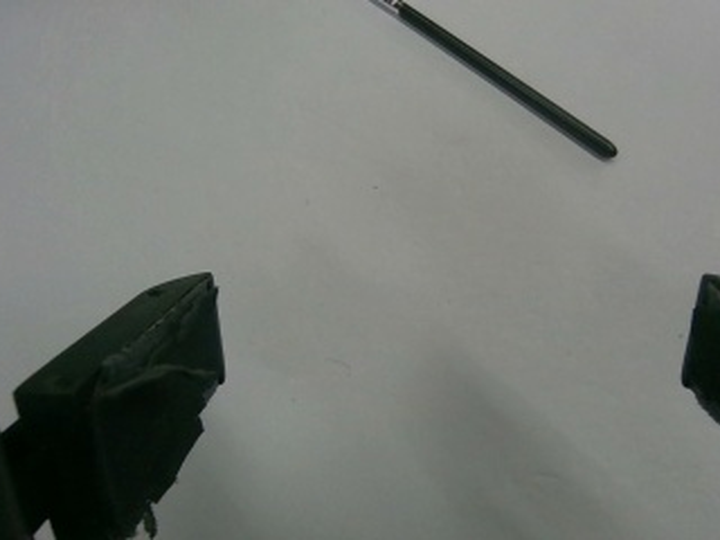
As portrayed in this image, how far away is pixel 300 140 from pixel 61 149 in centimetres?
9.2

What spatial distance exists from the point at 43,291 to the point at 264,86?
11.2cm

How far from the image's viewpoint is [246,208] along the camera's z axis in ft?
0.595

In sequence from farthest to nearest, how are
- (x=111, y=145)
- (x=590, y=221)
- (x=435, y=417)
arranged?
(x=111, y=145)
(x=590, y=221)
(x=435, y=417)

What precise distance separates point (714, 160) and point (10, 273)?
0.258 m

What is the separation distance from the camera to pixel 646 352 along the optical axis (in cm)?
14.6

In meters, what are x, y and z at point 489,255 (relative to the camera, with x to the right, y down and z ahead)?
(0.045, -0.005, 0.165)

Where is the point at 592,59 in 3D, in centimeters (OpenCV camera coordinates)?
(10.0, -9.1, 20.2)

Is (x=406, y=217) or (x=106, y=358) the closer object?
(x=106, y=358)

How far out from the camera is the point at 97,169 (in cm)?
19.4

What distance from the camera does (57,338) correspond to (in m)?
0.165

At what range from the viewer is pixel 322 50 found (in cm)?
21.5

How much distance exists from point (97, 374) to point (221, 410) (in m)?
0.092

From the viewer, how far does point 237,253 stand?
0.173 metres

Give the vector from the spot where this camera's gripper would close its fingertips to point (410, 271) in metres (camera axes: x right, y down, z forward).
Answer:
(-0.002, -0.006, 0.054)

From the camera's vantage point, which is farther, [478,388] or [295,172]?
[295,172]

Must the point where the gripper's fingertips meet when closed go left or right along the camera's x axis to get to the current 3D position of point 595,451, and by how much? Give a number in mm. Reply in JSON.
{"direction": "right", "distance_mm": 49}

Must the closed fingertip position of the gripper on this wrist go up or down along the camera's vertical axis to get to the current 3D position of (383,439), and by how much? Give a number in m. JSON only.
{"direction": "down", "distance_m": 0.043}

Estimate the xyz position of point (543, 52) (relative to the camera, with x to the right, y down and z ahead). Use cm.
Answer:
(8.0, -9.5, 20.5)

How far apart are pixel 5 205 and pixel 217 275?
8.7 centimetres

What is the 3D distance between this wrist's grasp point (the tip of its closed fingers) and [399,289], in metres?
0.052

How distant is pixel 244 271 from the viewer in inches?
6.69

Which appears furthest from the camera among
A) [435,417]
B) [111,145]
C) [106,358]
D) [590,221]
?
[111,145]

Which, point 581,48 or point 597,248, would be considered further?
point 581,48

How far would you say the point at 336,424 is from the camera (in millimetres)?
146

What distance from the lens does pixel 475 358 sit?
150mm

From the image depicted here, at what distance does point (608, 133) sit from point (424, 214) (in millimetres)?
83
